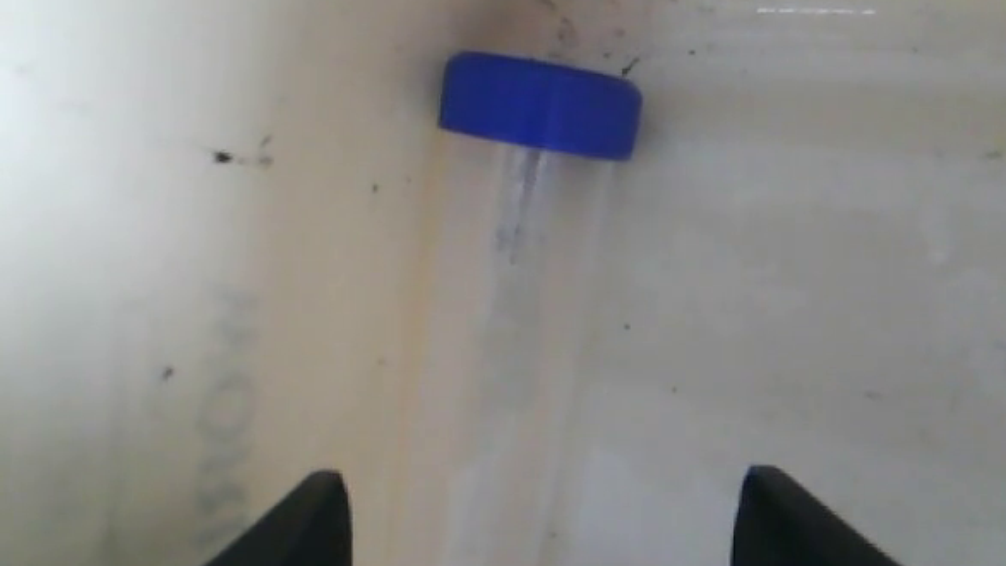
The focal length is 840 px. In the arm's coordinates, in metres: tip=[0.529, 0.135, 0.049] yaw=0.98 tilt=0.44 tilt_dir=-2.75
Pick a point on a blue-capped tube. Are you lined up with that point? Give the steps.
Blue-capped tube: at (523, 325)
Spot straight below the gripper: (627, 445)
Offset right in the picture ≈ -0.022 m
Offset up in the picture ≈ 0.022 m
Picture right, in the arm's axes = (cos(yaw), sin(yaw)) = (cos(0.98), sin(0.98)) = (0.557, 0.830)
Picture up, in the arm's axes = (-sin(yaw), cos(yaw)) = (-0.830, 0.557)
Move = offset right × picture right + offset up × picture up = -0.022 × (0.557, 0.830) + 0.022 × (-0.830, 0.557) = (-0.031, -0.006) m
New position = tip + move = (0.529, 0.135) + (-0.031, -0.006) = (0.498, 0.129) m
Length of the move = √((-0.031)² + (-0.006)²) = 0.032 m
Lined up (within 0.02 m)? 0.032 ≥ 0.02, so no
